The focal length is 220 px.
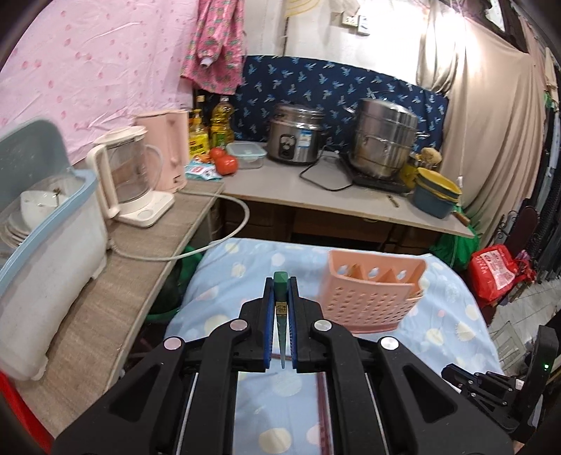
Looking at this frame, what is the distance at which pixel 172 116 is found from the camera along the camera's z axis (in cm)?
44.8

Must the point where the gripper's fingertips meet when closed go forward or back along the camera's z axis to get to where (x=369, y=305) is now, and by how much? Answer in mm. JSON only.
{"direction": "forward", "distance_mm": 181}

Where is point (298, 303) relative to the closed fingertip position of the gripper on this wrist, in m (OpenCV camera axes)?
(0.008, 0.000, -0.037)

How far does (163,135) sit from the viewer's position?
1.552 feet

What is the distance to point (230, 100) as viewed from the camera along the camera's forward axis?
1.029 meters

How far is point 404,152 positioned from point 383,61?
66.4 cm

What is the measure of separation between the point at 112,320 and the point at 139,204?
0.296 metres

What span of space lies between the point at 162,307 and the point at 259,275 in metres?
0.367

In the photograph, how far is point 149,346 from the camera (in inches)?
17.04

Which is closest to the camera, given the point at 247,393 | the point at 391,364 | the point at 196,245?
the point at 391,364

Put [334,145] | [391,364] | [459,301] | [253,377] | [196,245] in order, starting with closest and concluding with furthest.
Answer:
[391,364], [253,377], [459,301], [196,245], [334,145]

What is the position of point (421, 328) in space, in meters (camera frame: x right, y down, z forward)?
(0.304, 0.220, 0.357)

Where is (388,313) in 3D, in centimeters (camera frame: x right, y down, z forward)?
(19.0, 15.3, 32.7)

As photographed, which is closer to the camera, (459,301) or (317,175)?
(459,301)

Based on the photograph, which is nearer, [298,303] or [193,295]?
[298,303]

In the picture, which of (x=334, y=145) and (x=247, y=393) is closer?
(x=247, y=393)

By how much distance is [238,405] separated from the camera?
0.233m

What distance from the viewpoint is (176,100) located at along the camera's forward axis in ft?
2.664

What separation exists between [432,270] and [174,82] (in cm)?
124.4

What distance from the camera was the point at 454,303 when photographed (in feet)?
1.296

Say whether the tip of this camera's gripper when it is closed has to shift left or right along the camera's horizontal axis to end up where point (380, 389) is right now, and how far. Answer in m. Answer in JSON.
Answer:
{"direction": "right", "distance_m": 0.031}

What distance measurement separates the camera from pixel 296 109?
79.4 centimetres

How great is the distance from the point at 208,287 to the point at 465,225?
1.057 m

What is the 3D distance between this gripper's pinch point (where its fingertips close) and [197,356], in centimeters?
7.6

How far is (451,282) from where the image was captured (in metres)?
0.434

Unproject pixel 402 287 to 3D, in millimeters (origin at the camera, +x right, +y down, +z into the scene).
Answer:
(182, 90, 278)
